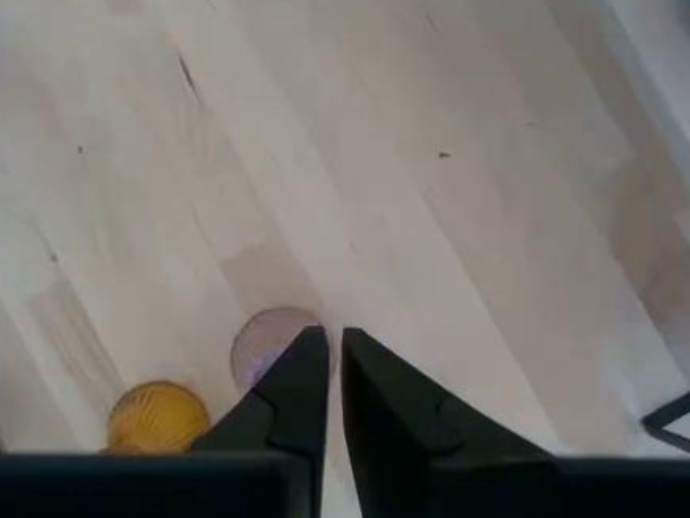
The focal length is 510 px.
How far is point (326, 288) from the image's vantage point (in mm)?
344

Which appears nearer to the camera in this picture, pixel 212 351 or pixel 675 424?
pixel 212 351

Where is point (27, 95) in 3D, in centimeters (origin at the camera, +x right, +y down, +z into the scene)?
(-21.6, -11.2, 32.9)

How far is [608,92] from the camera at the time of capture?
0.371 m

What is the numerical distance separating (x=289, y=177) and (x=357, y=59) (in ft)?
0.307

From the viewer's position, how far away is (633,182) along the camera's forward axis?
37.0cm

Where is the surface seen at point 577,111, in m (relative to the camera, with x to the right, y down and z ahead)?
(0.156, -0.100, 0.368)

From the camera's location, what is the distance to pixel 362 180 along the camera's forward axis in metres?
0.350

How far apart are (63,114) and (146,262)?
11.6 centimetres

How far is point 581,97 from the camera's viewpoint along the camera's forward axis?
0.369 m

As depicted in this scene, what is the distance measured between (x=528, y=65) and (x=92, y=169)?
30.5 centimetres

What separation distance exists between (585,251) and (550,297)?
0.129 feet

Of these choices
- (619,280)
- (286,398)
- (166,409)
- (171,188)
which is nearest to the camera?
(286,398)

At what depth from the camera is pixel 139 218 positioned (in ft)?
1.094

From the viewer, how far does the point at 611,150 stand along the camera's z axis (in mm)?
369

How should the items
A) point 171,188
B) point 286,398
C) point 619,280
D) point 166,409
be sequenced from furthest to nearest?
point 619,280 → point 171,188 → point 166,409 → point 286,398

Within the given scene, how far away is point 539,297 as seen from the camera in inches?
14.15

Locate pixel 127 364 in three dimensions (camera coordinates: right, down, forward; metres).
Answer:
(-0.146, 0.070, 0.329)

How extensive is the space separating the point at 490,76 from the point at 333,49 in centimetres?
10.8

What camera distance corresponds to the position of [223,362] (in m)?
0.335

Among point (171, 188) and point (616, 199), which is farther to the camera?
point (616, 199)

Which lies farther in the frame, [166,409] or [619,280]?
[619,280]

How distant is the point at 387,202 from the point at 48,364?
25.2 centimetres
